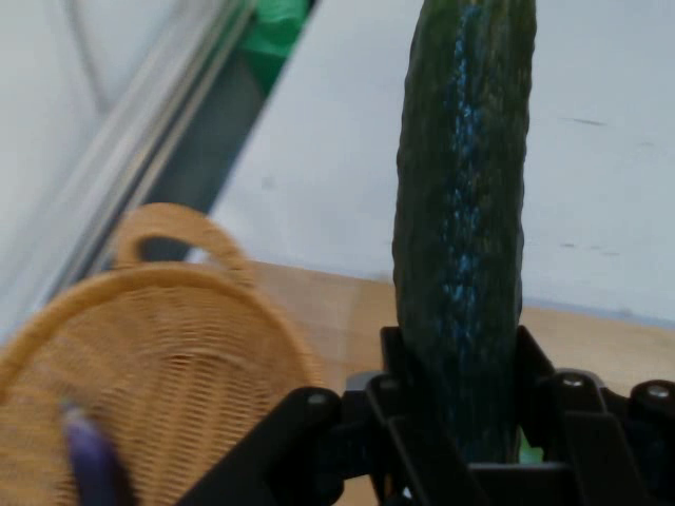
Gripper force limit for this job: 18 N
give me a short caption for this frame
Gripper holding a cucumber near a wicker basket
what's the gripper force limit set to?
18 N
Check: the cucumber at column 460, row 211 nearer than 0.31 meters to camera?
Yes
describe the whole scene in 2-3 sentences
A black robot gripper holds a long dark green cucumber in front of the camera. To the left is a round woven basket with a handle and a purple item inside, possibly an eggplant. Behind them are a light wood-coloured surface, a white surface and something bright green near the top.
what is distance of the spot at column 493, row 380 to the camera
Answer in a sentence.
It's about 0.156 meters away.
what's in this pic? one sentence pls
A black gripper is holding a dark green cucumber upright, with a wicker basket off to the left.
